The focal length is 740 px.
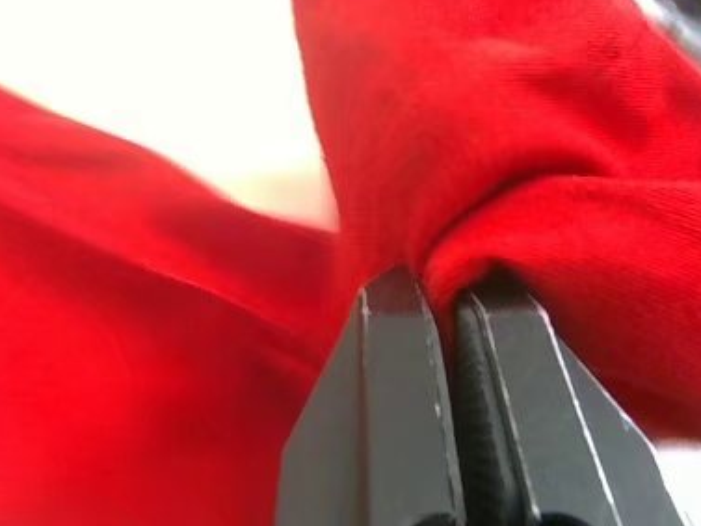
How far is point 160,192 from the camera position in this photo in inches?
8.72

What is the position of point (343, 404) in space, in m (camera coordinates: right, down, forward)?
(-0.001, 0.013, 0.071)

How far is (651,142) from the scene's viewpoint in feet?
0.352

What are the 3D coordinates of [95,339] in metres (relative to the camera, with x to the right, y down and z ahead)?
(-0.065, 0.019, 0.187)

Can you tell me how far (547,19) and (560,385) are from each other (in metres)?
0.073

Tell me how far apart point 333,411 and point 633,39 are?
8.2 cm

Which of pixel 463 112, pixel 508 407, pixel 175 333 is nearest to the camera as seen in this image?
pixel 508 407

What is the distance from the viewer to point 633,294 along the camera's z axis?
0.083 m

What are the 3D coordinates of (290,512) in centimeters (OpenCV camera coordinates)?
(-0.5, 2.2, 6.4)

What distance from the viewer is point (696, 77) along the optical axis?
0.400ft

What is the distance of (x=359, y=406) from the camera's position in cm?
6.9

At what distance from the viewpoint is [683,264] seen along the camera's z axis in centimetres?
8.6

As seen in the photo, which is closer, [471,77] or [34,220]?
[471,77]

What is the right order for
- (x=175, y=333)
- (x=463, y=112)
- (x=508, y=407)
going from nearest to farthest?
(x=508, y=407) < (x=463, y=112) < (x=175, y=333)

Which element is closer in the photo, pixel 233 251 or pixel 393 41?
pixel 393 41

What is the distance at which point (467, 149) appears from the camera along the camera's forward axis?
0.307 ft

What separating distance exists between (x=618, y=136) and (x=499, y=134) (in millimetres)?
23

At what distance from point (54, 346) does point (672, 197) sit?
14.8 centimetres

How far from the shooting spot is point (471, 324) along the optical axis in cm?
7.5

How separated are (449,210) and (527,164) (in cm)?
1.2

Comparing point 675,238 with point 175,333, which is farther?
point 175,333

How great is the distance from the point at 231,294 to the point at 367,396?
14.0 centimetres

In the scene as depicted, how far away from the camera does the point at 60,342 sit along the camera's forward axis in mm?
182
